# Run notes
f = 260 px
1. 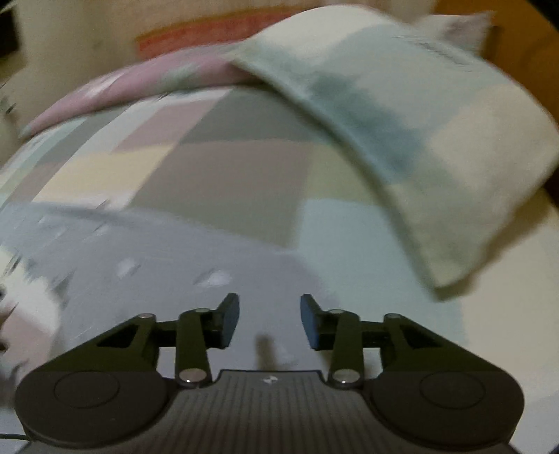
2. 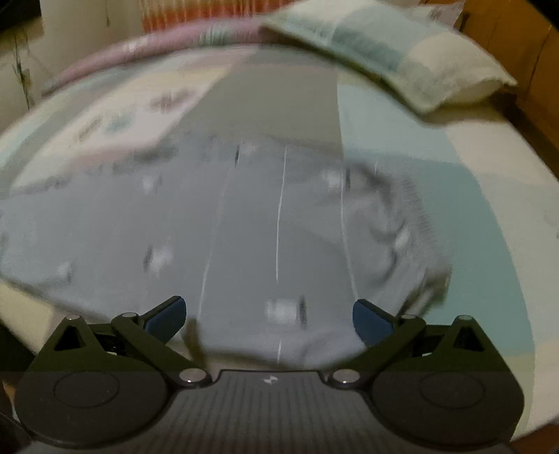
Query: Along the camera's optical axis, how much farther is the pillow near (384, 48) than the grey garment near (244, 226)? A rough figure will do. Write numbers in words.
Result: One hundred sixty-seven millimetres
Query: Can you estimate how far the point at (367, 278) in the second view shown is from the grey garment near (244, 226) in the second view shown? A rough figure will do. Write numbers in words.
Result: One hundred two millimetres
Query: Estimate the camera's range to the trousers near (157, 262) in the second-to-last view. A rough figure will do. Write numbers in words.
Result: Two hundred forty-eight millimetres
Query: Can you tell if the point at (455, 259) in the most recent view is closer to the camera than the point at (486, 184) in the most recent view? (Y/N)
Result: Y
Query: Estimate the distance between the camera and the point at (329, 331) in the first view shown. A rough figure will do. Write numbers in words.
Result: Ninety millimetres
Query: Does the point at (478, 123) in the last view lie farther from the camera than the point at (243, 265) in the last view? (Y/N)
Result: Y
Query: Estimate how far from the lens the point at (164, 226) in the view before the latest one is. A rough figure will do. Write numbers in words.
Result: Two hundred eighty-one millimetres
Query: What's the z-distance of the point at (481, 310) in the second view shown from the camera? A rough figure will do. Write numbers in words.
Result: One hundred forty-seven millimetres
